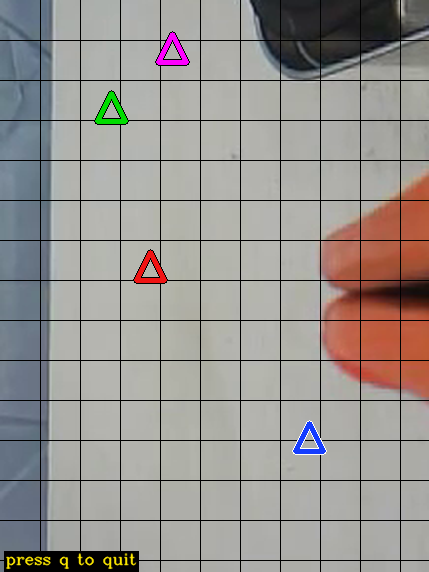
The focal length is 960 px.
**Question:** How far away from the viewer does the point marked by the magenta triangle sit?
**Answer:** 560 mm

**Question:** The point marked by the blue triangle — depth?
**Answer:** 448 mm

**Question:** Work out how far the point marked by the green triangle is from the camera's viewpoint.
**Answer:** 626 mm

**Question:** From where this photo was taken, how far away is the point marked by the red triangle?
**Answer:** 578 mm

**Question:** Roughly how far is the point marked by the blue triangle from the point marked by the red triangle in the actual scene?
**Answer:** 174 mm

